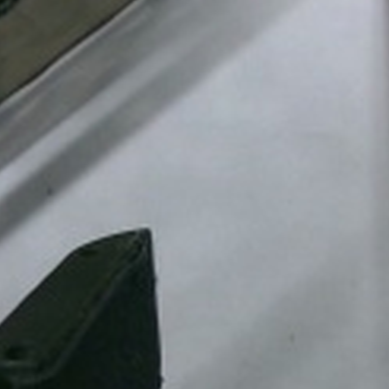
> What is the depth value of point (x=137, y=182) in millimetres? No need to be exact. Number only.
163
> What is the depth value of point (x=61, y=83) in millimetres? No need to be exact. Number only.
171
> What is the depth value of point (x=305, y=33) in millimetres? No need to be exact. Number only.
166
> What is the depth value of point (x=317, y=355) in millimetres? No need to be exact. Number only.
150
